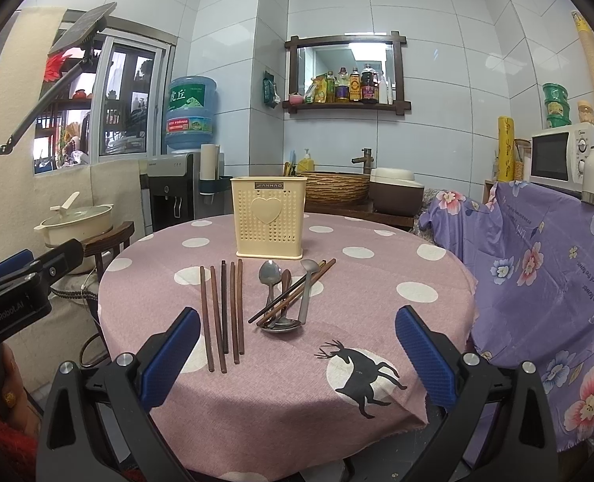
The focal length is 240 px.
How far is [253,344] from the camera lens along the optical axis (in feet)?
0.786

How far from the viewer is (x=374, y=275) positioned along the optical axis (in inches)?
16.16

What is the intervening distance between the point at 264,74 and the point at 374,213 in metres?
0.976

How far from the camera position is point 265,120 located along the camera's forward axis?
1.239 meters

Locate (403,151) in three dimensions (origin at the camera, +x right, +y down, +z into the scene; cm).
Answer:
(61.4, -51.5, 123.5)

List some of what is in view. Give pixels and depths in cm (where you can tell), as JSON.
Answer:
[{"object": "cream perforated utensil holder", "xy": [268, 223], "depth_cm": 45.3}, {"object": "purple floral cloth", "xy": [542, 268]}, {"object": "microwave", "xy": [562, 154]}, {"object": "round pink dotted table", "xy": [377, 300], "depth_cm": 32.9}]

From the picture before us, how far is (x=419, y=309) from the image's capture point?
0.300 m

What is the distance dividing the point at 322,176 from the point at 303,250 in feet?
1.945

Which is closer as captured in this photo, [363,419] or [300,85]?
[363,419]

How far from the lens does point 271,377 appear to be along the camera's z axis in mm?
196

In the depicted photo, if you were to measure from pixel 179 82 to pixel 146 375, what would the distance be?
1291 mm

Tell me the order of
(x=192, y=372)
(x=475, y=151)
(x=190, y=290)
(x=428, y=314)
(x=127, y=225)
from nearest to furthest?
(x=192, y=372) < (x=428, y=314) < (x=190, y=290) < (x=127, y=225) < (x=475, y=151)

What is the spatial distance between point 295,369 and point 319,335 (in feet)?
0.195

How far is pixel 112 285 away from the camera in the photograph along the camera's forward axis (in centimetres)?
32.6

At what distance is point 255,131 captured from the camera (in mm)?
1173

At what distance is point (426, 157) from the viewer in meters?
1.194

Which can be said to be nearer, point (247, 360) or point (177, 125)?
point (247, 360)

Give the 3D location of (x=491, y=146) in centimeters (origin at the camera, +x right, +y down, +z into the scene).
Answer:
(114.9, -55.5, 100.0)
